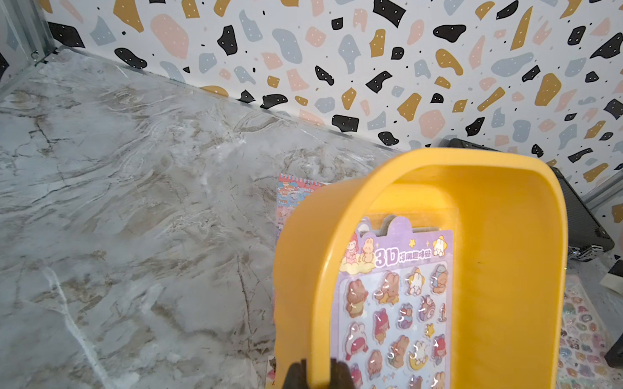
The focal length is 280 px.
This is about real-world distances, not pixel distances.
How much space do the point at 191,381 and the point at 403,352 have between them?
197 mm

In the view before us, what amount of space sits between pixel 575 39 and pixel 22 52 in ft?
2.86

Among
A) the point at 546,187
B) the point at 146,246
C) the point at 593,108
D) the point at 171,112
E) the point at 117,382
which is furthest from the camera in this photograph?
the point at 593,108

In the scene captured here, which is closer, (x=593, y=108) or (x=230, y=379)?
(x=230, y=379)

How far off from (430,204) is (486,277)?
2.18 inches

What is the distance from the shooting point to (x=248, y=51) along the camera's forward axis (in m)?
0.50

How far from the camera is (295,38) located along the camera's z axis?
480 mm

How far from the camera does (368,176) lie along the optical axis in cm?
8.9

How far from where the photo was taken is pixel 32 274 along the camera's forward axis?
0.26m

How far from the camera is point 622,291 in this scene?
382 mm

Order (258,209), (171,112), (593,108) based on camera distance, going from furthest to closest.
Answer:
(593,108) > (171,112) > (258,209)

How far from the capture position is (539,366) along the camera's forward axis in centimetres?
14.8

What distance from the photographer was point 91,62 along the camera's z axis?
469 mm

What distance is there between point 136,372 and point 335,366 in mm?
241

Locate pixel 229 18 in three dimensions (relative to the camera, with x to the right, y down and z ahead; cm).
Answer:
(-12.6, -25.2, 46.3)

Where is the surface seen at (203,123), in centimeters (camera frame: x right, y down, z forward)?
(-16.7, -10.2, 45.7)

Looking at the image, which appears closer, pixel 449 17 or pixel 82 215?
pixel 82 215

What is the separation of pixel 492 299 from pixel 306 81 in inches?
17.91

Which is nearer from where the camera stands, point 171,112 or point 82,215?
point 82,215

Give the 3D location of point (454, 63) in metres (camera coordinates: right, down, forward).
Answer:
(0.248, -0.210, 0.499)

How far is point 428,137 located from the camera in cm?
59.9

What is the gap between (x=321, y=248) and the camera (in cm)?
8.0

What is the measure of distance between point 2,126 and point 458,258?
50.3 cm
